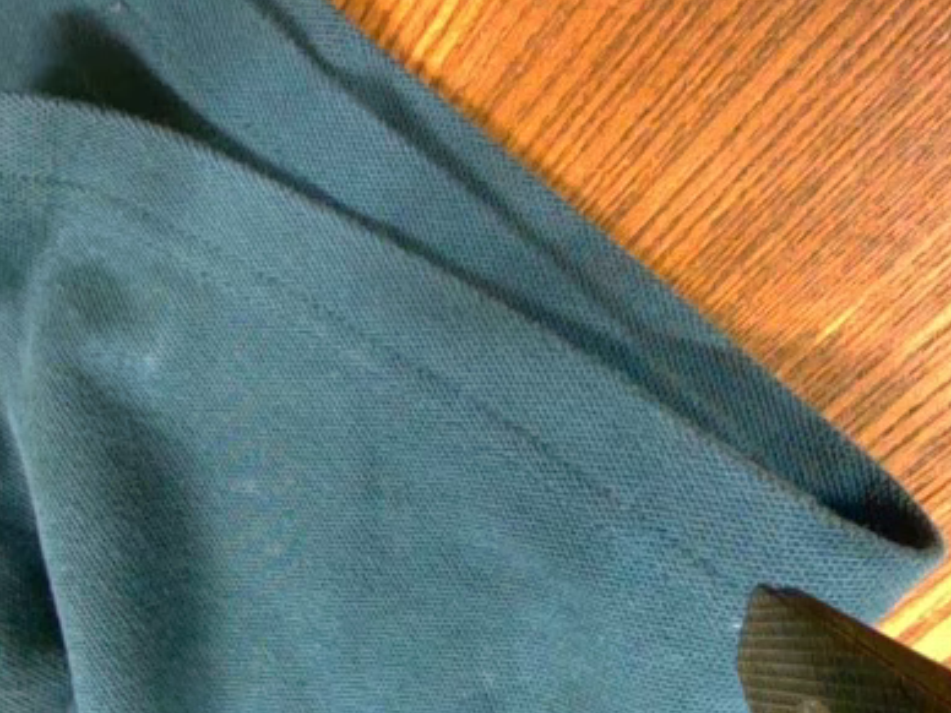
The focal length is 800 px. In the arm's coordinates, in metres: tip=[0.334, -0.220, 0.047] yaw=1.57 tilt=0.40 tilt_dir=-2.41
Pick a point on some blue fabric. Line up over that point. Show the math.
Blue fabric: at (366, 501)
Spot straight below the gripper: (460, 478)
Offset right in the image: about -0.018 m
Offset up in the image: about -0.006 m
Image right, in the arm's axes = (cos(yaw), sin(yaw)) = (cos(1.57), sin(1.57)) = (0.001, 1.000)
Image up, in the arm's axes = (-sin(yaw), cos(yaw)) = (-1.000, 0.001)
Move = offset right * image right + offset up * image up = -0.018 * (0.001, 1.000) + (-0.006) * (-1.000, 0.001) = (0.006, -0.018) m
Target = tip + move = (0.334, -0.220) + (0.006, -0.018) = (0.340, -0.238) m
Length of the move = sqrt(0.006^2 + (-0.018)^2) = 0.019 m
Lined up to begin with (within 0.02 m)? 0.019 < 0.02, so yes
